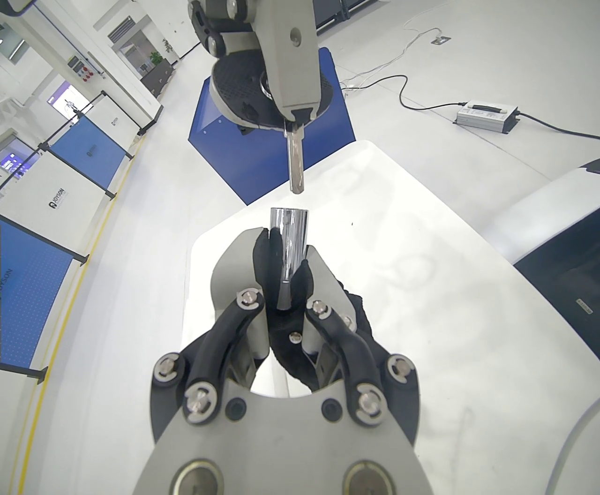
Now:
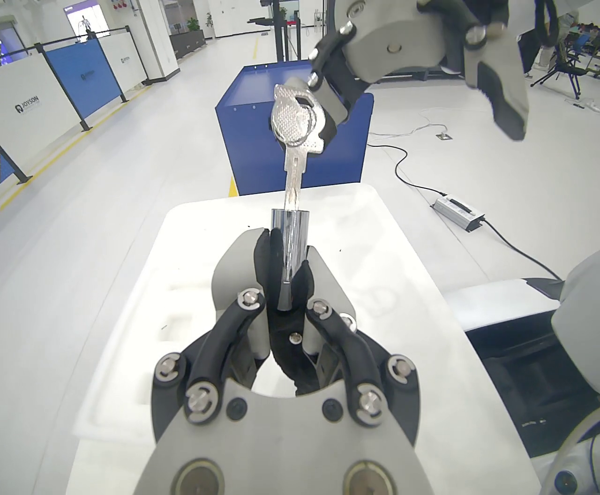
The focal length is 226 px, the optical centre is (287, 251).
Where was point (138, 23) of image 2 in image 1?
[110, 83]
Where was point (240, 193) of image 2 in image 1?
[246, 203]
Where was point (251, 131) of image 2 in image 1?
[229, 144]
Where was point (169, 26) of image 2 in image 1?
[138, 71]
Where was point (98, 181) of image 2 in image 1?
[139, 237]
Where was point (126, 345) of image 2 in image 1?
hidden
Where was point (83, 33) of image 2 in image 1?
[73, 115]
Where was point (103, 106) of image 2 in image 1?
[116, 170]
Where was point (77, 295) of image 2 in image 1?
[160, 338]
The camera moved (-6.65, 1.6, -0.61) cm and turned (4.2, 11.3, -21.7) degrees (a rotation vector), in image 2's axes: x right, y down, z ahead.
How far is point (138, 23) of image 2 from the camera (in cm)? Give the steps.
Match in image 1: (110, 83)
Lens distortion: too large to triangulate
Estimated depth: about 402.8 cm
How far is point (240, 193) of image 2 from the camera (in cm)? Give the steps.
Match in image 1: (246, 203)
Lens distortion: small
With the camera's turn undone = (246, 203) rotated by (-4.2, -11.3, 21.7) degrees = (219, 197)
Parallax in x = 219 - 240 = -21 px
Pixels from centre = 219 - 287 = -68 px
Depth = (focal length * move right - pixels from centre * move ahead) / parallax = (226 * (-6.65) - (-68) * (-0.61)) / (-21) = (-1502.9 - 41.48) / (-21) = -1544.38 / (-21) = 73.5 cm
